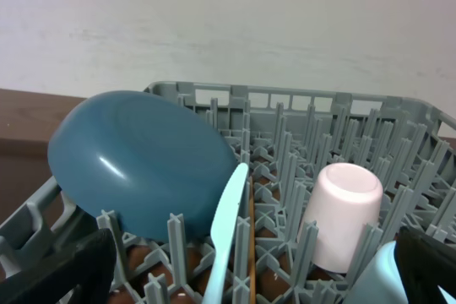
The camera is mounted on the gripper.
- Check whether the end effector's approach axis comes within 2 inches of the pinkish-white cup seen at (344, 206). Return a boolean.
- false
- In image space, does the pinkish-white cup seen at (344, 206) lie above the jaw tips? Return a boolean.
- true
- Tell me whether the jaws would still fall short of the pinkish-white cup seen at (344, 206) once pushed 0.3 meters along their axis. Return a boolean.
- false
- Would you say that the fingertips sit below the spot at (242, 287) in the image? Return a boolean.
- false
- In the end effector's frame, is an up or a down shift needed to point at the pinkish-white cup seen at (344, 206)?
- down
